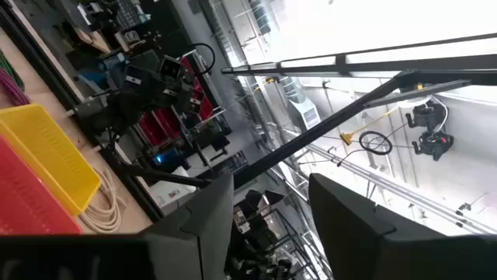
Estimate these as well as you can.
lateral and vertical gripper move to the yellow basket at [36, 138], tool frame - 33.9 centimeters to the left; 7.0 centimeters down
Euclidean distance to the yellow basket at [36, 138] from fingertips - 43.4 centimeters
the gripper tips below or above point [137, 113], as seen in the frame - below
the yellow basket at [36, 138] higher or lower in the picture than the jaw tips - higher
